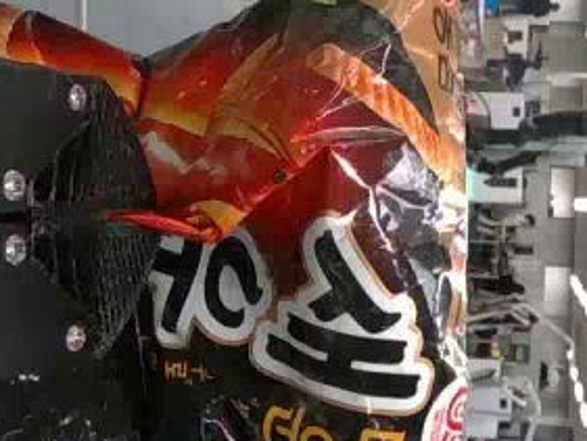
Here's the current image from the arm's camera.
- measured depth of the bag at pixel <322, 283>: 18.8cm
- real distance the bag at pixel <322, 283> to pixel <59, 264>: 5.6cm
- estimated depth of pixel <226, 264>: 20.1cm
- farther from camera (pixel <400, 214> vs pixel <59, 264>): pixel <400, 214>
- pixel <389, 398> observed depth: 18.9cm
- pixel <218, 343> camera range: 20.6cm
